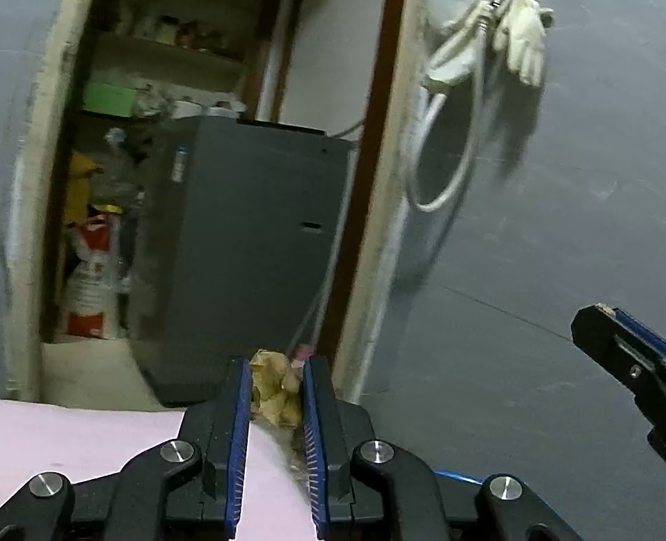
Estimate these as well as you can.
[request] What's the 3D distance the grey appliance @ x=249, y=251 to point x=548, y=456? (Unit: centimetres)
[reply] 90.7 cm
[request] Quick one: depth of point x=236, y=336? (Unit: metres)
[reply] 1.223 m
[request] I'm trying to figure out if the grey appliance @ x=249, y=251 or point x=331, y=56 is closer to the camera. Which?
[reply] The grey appliance @ x=249, y=251
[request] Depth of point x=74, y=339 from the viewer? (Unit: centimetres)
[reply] 138.4 cm
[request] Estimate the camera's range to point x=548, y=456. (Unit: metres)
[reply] 0.664 m
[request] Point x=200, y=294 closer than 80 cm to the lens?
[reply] No
